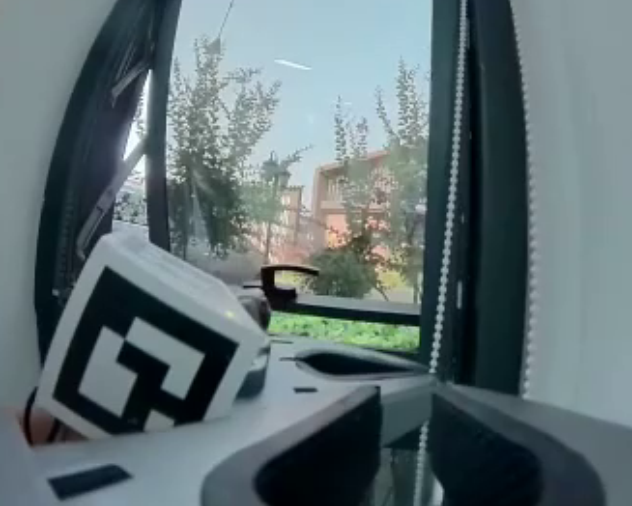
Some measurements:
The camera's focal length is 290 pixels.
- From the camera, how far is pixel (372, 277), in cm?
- The depth is 50.7 cm.
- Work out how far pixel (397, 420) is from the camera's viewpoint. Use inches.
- 5.2 in or so.
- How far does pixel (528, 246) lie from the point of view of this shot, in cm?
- Pixel (528, 246) sits about 17.2 cm away.
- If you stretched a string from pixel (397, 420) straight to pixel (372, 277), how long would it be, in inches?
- Just about 15.0 in.
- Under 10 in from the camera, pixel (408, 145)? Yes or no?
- no
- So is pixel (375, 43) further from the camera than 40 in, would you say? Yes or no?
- no
